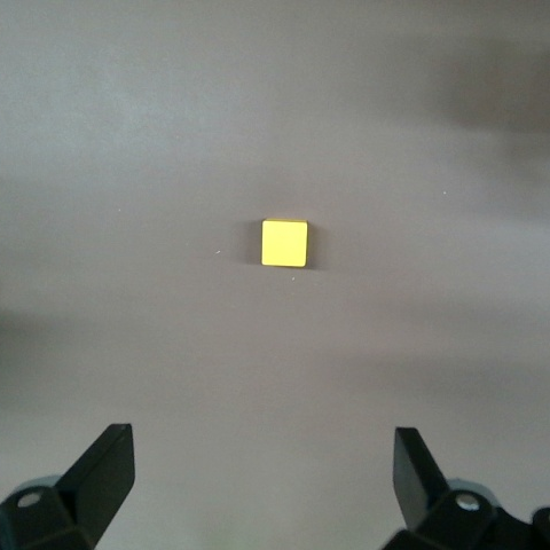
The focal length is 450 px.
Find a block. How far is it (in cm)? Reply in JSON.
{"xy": [283, 242], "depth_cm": 50.3}
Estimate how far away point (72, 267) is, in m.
0.565
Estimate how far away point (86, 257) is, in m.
0.562
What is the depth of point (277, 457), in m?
0.611
